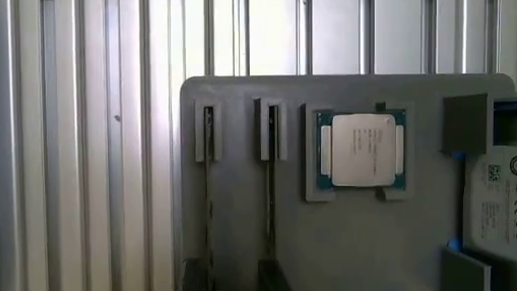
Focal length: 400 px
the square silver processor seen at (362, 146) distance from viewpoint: 23.2 cm
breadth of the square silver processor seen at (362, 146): 4.8 cm
